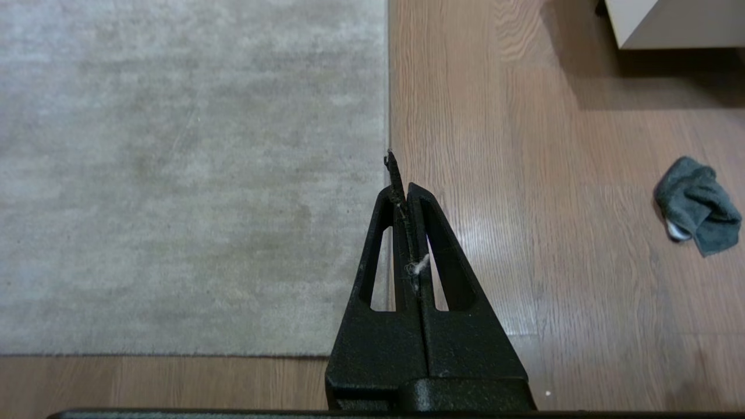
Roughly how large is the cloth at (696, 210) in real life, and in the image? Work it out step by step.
True size ≈ 18.6 cm
Edge pixels: (670, 166), (720, 251)
Apparent size = √((720 - 670)² + (251 - 166)²) = 99 px
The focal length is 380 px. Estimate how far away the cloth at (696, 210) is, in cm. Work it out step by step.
Distance from the camera = focal length · true size / apparent size = 380 · 18.6 / 99 = 71.4 cm
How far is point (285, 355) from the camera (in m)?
0.667
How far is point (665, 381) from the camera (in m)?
0.645
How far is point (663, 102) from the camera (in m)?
0.835
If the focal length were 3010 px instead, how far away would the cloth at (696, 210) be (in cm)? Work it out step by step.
Distance from the camera = focal length · true size / apparent size = 3010 · 18.6 / 99 = 565.5 cm
